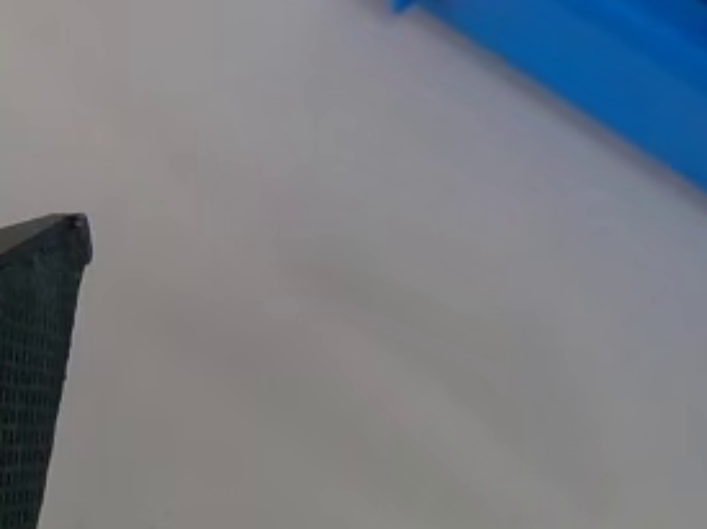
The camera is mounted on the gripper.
(1) Which object, point column 597, row 134 or point column 595, row 520, has more distance to the camera?
Solution: Point column 597, row 134
(2) Which is farther out, point column 546, row 509 or point column 592, row 98?
Solution: Point column 592, row 98
(3) Depth to point column 456, row 496, please. A rough figure will do. Spell it out.
Solution: One hundred ninety-five millimetres
(4) Point column 320, row 165 — depth? A rough figure will do. Spell it out.
Solution: Two hundred twenty-six millimetres
(5) Looking at this photo, what's the depth of point column 705, row 175? A rough figure will do. Spell it out.
Solution: Two hundred eighteen millimetres
(6) distance from point column 546, row 509 to point column 595, row 520? A rough figure will do. Spell it out.
Solution: Nine millimetres
(7) Kindly provide the distance between point column 705, row 175 and point column 456, row 496. A rough figure will do. Spell it out.
Solution: Eighty-eight millimetres
